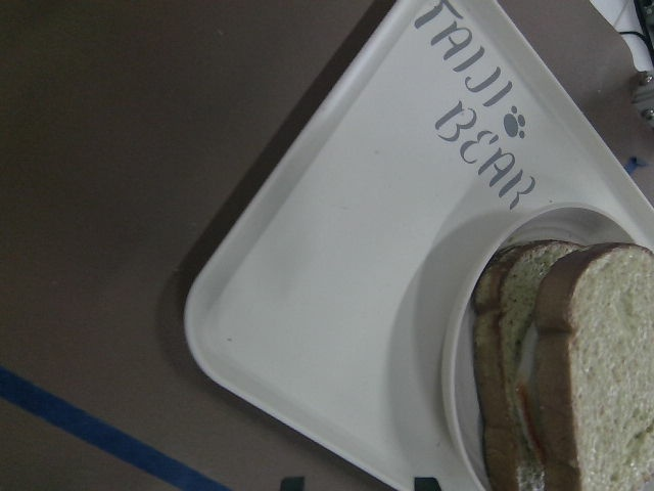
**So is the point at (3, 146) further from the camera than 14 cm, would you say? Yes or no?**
Yes.

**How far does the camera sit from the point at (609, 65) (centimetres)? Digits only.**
35.0

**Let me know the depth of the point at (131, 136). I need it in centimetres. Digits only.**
20.3

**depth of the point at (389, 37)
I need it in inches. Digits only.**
10.3

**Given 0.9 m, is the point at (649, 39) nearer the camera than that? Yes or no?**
Yes.

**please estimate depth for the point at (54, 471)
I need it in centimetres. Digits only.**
19.2

